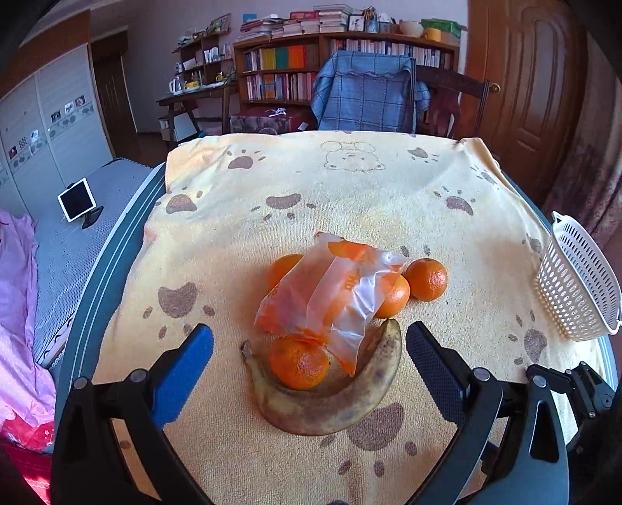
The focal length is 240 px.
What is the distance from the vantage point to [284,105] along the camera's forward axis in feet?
4.994

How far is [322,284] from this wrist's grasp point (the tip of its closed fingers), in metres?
0.021

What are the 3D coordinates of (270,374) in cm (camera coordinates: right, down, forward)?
(-2.7, 8.3, 15.1)

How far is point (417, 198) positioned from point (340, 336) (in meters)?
0.235

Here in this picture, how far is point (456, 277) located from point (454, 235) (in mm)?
62

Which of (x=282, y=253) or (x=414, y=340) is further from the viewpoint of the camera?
(x=282, y=253)

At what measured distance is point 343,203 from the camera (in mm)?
268

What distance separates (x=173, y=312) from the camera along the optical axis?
0.189m

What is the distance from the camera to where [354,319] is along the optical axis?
5.04 inches

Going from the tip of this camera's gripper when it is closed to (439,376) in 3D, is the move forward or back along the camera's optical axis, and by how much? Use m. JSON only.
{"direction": "back", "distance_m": 0.058}

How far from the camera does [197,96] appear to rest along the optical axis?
5.180 ft

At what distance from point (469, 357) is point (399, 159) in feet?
1.092

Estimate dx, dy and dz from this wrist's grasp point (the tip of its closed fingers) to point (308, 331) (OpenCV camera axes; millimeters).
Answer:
(0, 10, 6)

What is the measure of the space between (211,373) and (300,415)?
7.9 cm

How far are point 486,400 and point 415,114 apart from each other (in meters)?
1.292

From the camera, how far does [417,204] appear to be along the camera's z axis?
27.7 cm

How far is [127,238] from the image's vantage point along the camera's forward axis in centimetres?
27.0

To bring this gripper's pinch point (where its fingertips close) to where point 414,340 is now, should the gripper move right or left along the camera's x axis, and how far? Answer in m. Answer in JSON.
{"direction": "right", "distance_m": 0.049}

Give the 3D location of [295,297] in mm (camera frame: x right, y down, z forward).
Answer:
(-8, 25, 143)

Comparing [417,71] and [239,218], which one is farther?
[417,71]

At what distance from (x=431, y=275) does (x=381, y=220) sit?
0.098 metres

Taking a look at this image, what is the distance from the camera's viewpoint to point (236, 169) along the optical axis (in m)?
0.348

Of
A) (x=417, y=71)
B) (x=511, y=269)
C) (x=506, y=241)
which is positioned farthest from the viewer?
(x=417, y=71)

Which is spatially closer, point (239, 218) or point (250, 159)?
point (239, 218)

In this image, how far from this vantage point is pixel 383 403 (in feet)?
0.472

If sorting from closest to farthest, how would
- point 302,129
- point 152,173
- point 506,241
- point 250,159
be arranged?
point 506,241, point 250,159, point 152,173, point 302,129

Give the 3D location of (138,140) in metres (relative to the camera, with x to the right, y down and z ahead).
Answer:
(-3.046, -2.058, 3.094)
